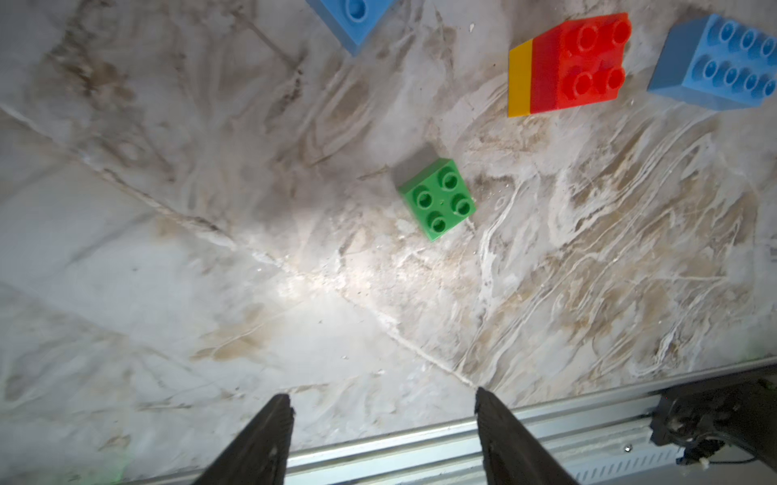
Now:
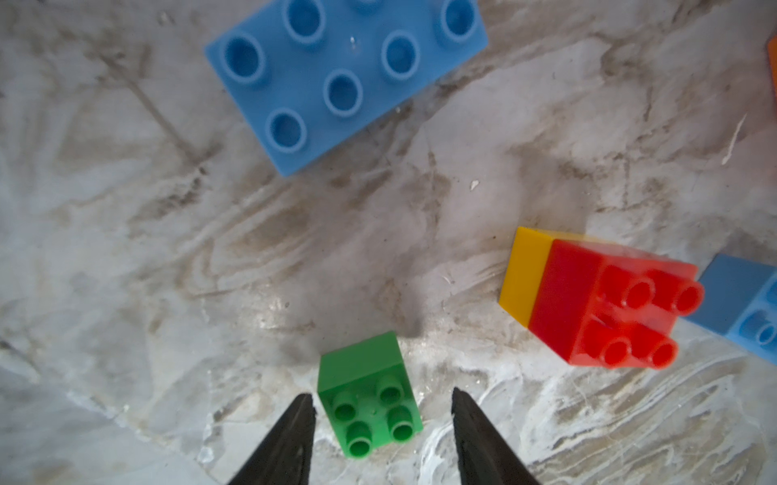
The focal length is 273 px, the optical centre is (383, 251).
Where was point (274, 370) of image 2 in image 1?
[369, 208]
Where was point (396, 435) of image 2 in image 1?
[460, 212]
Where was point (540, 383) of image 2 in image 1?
[554, 176]
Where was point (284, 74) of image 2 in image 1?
out of view
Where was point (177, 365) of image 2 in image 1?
[311, 217]
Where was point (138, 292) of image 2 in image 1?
[279, 170]
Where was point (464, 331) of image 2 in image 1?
[489, 146]
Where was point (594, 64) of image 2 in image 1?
out of view
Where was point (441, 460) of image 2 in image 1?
[494, 255]
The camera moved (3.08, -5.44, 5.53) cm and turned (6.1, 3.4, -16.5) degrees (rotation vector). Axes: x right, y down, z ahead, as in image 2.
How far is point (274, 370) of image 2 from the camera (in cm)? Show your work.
Match in image 1: (369, 208)
Lens distortion: small
With the camera's turn undone = (369, 208) rotated by (-6.1, -3.4, 16.5) degrees = (362, 232)
Disparity in y = 232 − 370 = -138 px
Pixels from centre = 232 − 251 = -19 px
Depth = (focal length × move down − pixels from centre × move ahead) ÷ disparity = (273 × (-5.44) − (-19) × 5.53) ÷ (-138) = (-1485.12 − (-105.07)) ÷ (-138) = -1380.05 ÷ (-138) = 10.0 cm
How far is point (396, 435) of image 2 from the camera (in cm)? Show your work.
Match in image 1: (460, 212)
Lens distortion: small, but non-square pixels can throw off triangulation
Depth ≈ 9.8 cm
